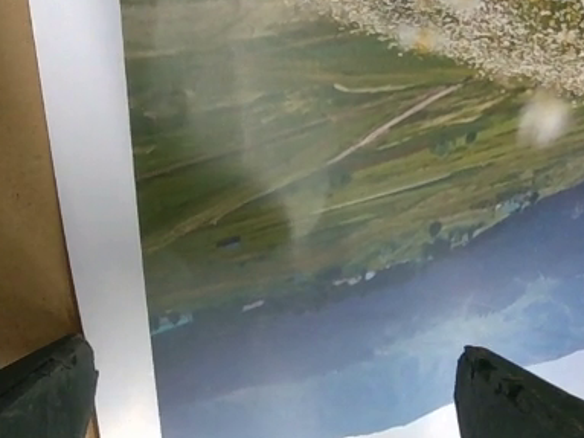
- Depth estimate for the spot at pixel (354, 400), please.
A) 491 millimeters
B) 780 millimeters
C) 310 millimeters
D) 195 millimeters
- D
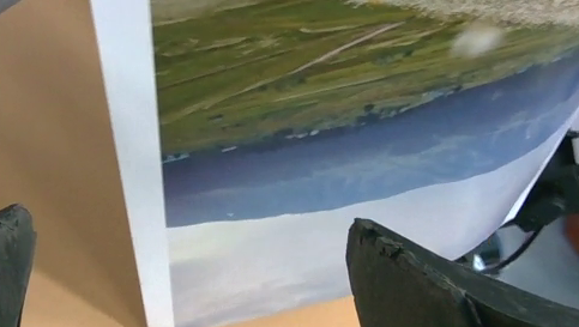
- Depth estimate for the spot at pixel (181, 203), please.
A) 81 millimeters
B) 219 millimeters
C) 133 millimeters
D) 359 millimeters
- B
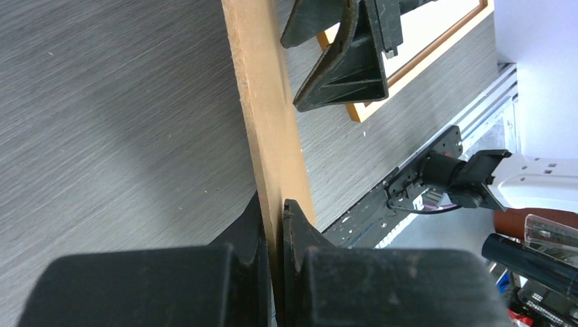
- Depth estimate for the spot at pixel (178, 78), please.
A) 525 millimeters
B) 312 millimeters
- B
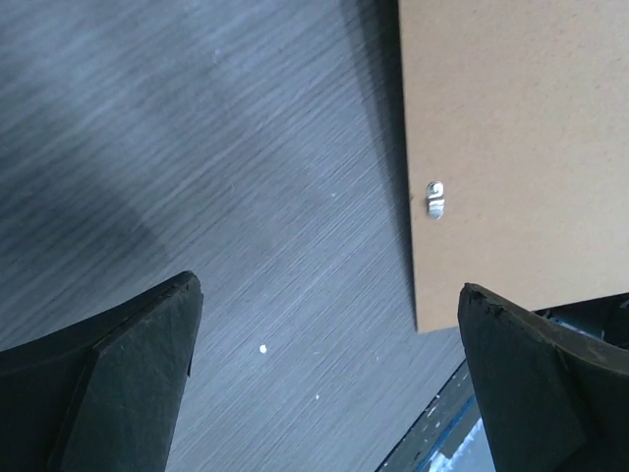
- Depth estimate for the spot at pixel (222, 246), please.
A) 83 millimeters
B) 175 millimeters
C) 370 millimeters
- B
